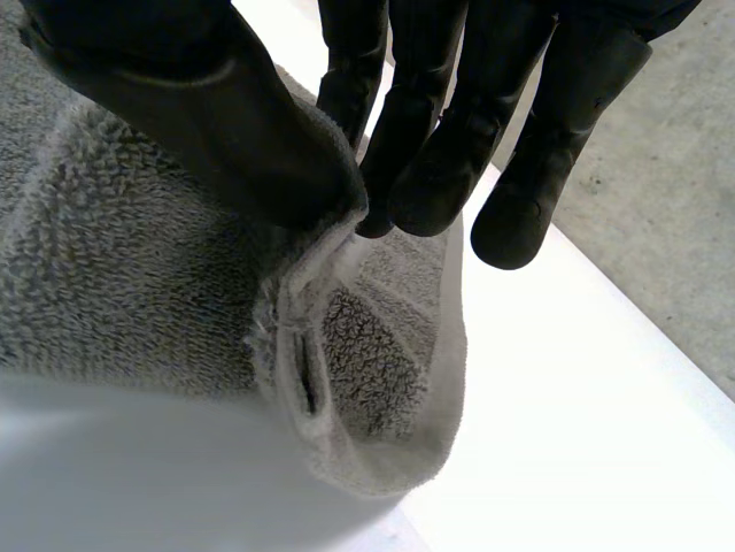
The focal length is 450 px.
Between the surface at column 565, row 491 and the surface at column 548, row 450, the distance is 2.3 cm.
From where the picture was taken, the surface at column 664, row 466 is about 32.7 cm away.
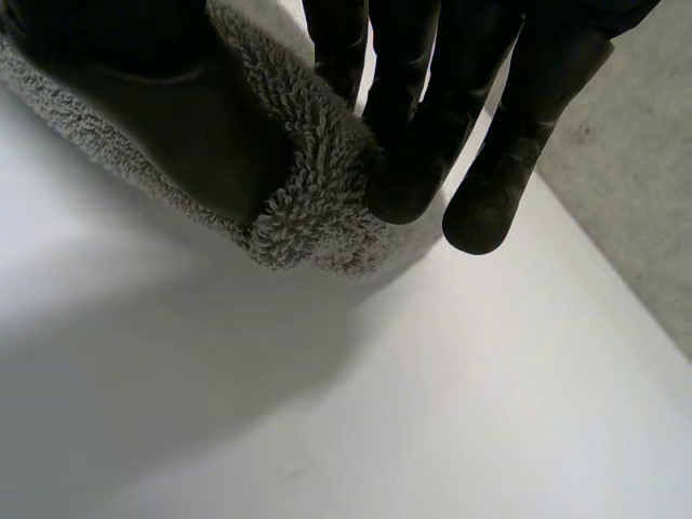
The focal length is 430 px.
Between the surface at column 626, row 346 and the surface at column 368, row 488, the distance is 38.5 cm.
From where the picture was taken, the surface at column 541, row 195 is about 54.1 cm away.
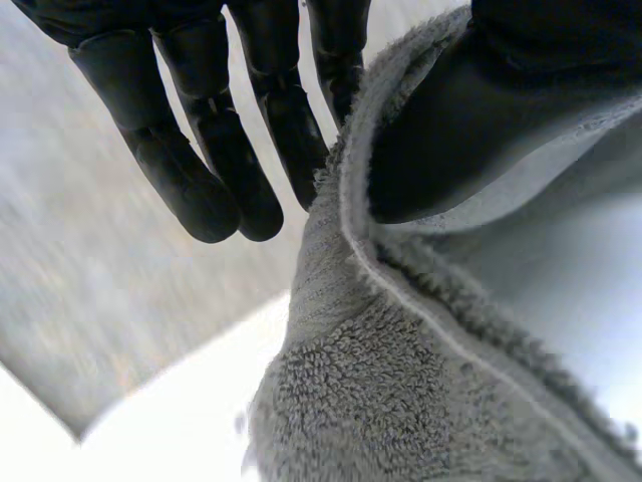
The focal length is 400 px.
Between the surface at column 135, row 351 and the surface at column 28, row 131, the distance is 29.8 cm.
From where the picture was taken, the surface at column 28, row 131 is about 43.9 cm away.
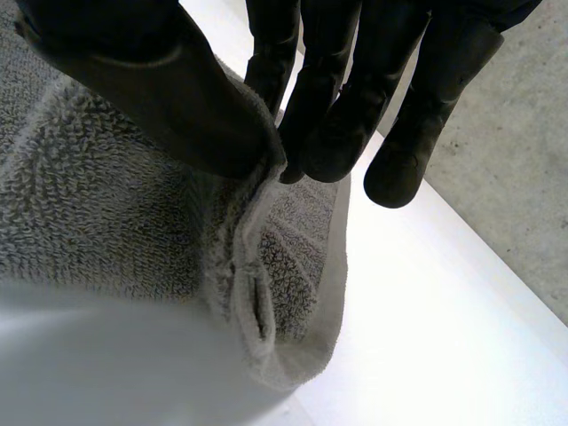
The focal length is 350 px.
Between the surface at column 96, row 407 and the surface at column 550, row 287, the distance is 66.5 cm.
From where the picture was taken, the surface at column 485, row 347 is about 33.7 cm away.
